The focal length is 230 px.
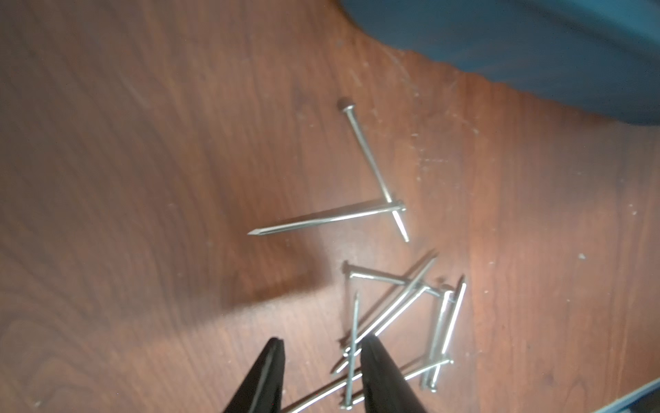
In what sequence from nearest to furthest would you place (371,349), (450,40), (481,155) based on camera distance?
(371,349) → (450,40) → (481,155)

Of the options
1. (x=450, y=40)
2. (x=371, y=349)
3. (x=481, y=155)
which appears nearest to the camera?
(x=371, y=349)

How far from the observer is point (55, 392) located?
0.106m

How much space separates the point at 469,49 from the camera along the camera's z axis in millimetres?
106

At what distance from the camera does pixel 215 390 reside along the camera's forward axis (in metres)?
0.123

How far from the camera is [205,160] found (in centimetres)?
9.8

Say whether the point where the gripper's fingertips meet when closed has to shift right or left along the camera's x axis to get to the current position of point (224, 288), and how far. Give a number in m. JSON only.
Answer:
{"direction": "left", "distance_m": 0.049}

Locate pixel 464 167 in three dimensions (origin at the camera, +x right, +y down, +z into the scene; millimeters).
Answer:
(74, -20, 124)

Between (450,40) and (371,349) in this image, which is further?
(450,40)

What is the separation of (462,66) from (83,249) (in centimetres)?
18.4

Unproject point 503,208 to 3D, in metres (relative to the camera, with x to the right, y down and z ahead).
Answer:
(0.104, 0.000, 0.135)

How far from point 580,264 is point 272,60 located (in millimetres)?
227

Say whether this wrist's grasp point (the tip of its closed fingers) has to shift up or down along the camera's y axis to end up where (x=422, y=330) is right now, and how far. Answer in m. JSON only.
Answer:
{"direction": "down", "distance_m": 0.021}

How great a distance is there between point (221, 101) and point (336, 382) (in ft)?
0.504

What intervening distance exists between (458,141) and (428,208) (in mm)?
35

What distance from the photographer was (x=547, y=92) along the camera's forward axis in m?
0.121

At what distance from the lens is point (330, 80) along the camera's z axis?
101 millimetres

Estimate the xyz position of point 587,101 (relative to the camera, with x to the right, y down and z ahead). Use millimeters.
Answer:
(143, -55, 126)

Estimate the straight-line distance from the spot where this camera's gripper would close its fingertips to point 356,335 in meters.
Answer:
0.046

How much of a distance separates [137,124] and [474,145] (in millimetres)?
155

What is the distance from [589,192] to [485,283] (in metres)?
0.085

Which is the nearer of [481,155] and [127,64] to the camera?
[127,64]

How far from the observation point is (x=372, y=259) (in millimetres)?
125

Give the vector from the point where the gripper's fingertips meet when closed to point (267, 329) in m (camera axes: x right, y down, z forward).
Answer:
(-0.031, 0.009, 0.026)

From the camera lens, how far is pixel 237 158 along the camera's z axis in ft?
0.328

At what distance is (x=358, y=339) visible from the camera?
0.134 meters

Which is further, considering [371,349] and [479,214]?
[479,214]
